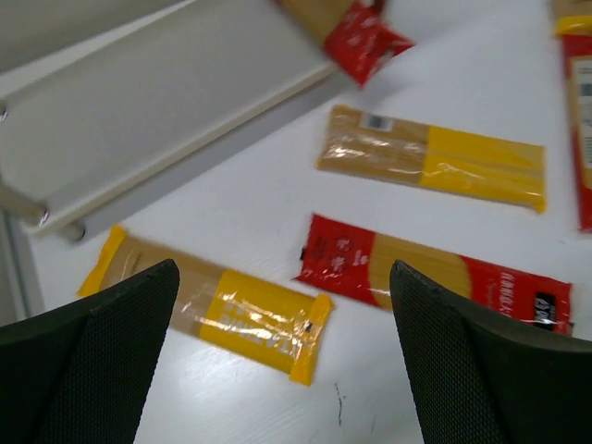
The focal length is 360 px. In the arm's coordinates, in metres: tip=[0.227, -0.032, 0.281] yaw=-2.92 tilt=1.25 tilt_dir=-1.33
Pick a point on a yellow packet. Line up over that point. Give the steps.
Yellow packet: at (268, 323)
Going straight down, the gripper lands at: (304, 326)
Offset right in the image ≈ -0.038 m
Offset up in the image ≈ 0.002 m
Image right, in the arm's axes = (cos(yaw), sin(yaw)) = (cos(-2.92), sin(-2.92)) = (-0.976, -0.220)
Image up, in the arm's axes = (-sin(yaw), cos(yaw)) = (0.220, -0.976)
Move = offset right * image right + offset up * image up = -0.038 * (-0.976, -0.220) + 0.002 * (0.220, -0.976) = (0.038, 0.006) m
Target = tip + move = (0.227, -0.032) + (0.038, 0.006) = (0.265, -0.026) m
Distance to move = sqrt(0.038^2 + 0.006^2) = 0.038 m
Already lined up (within 0.02 m)? 0.038 >= 0.02, so no
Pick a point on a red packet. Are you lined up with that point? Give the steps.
Red packet: at (348, 259)
Going straight down, the gripper lands at: (304, 326)
Offset right in the image ≈ 0.049 m
Offset up in the image ≈ 0.072 m
Image right, in the arm's axes = (cos(yaw), sin(yaw)) = (cos(-2.92), sin(-2.92)) = (-0.976, -0.220)
Image up, in the arm's axes = (-sin(yaw), cos(yaw)) = (0.220, -0.976)
Move = offset right * image right + offset up * image up = 0.049 * (-0.976, -0.220) + 0.072 * (0.220, -0.976) = (-0.032, -0.081) m
Target = tip + move = (0.227, -0.032) + (-0.032, -0.081) = (0.195, -0.113) m
Distance to move = sqrt((-0.032)^2 + (-0.081)^2) = 0.087 m
Lined up (within 0.02 m)? 0.087 >= 0.02, so no
